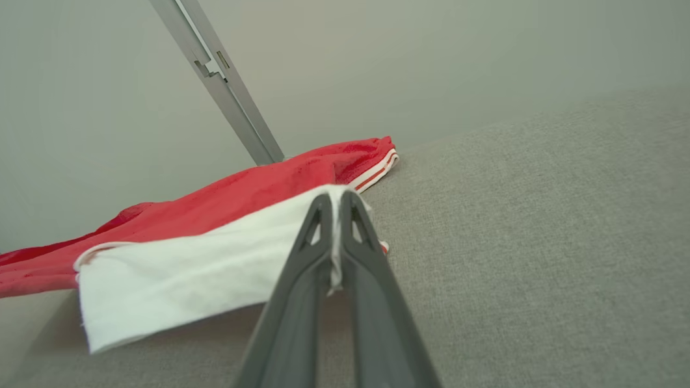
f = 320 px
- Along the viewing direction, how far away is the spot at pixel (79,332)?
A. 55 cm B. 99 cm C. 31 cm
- C. 31 cm
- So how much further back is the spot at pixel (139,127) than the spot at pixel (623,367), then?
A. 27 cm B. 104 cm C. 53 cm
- C. 53 cm
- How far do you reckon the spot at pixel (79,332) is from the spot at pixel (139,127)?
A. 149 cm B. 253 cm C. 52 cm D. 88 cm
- C. 52 cm
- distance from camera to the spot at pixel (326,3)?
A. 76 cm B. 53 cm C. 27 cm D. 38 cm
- B. 53 cm
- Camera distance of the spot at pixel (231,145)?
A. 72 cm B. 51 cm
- A. 72 cm
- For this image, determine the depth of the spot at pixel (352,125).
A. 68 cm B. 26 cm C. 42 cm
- A. 68 cm
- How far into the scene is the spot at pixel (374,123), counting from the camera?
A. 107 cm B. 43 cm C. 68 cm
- C. 68 cm
